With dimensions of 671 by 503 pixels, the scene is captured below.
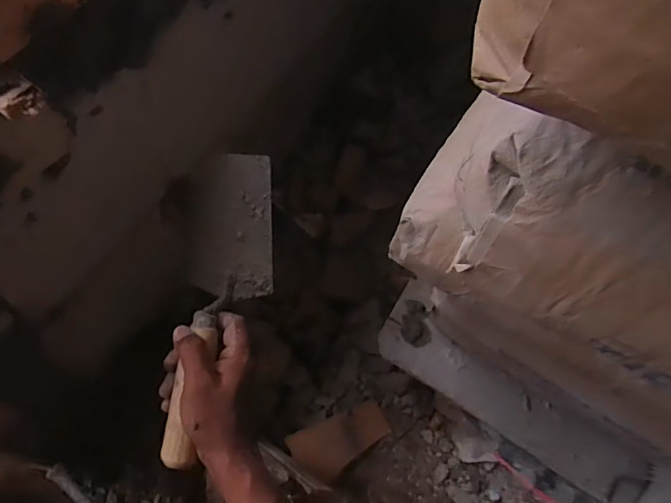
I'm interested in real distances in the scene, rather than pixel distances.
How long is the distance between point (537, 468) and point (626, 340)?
49.6cm

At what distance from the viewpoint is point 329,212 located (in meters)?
0.860

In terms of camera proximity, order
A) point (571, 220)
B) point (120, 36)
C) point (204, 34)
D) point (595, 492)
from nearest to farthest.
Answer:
point (571, 220), point (120, 36), point (204, 34), point (595, 492)

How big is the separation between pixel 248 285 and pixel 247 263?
0.070ft

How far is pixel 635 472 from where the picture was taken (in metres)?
0.643

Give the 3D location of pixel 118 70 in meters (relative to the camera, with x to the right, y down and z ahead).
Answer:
(-0.215, -0.179, 0.497)

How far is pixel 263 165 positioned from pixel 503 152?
290mm

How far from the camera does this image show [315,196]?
0.873 m

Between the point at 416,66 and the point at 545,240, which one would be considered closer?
the point at 545,240

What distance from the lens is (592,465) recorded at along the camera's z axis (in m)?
0.650

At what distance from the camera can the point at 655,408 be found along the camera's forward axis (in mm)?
411

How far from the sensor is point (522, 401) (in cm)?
64.6

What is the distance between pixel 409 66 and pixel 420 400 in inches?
21.76

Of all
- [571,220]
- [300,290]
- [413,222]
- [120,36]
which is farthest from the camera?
[300,290]

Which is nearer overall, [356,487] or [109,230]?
[109,230]

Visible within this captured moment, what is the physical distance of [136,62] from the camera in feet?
1.686

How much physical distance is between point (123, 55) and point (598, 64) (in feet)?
1.540

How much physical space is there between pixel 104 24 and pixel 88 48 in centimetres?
2.6

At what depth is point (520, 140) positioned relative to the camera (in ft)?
0.722

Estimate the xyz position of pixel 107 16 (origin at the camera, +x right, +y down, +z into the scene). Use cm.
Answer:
(-20.1, -20.6, 44.0)

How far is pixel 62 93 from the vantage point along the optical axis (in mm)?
456

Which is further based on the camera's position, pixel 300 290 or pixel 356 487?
pixel 300 290

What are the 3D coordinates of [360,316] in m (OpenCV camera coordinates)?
(0.038, 0.101, 0.772)
